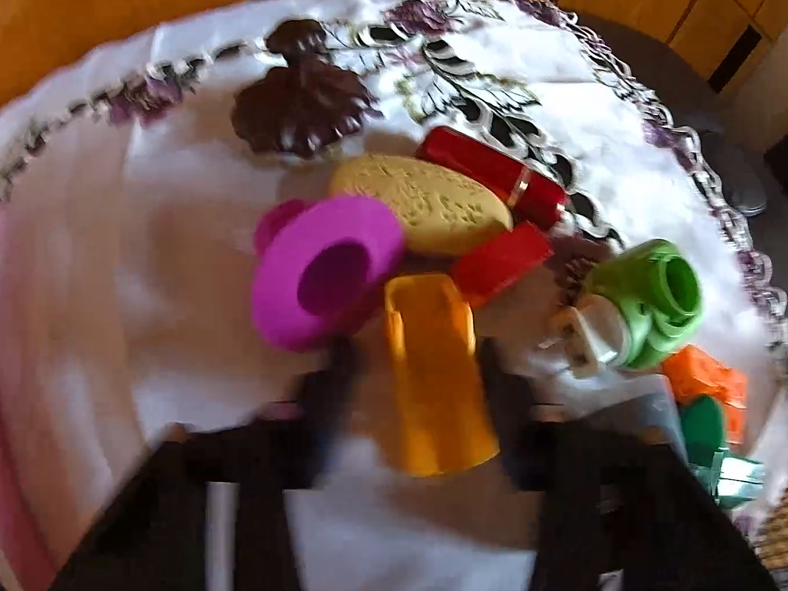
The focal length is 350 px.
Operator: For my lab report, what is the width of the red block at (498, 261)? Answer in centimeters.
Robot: 1.7 centimeters
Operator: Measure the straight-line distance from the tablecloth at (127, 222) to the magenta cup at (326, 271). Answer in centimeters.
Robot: 10.7 centimeters
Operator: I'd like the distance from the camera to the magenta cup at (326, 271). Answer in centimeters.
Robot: 11.4 centimeters
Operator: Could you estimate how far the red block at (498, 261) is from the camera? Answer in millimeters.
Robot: 117 millimeters
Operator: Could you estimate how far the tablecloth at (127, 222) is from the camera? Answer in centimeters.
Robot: 12.5 centimeters
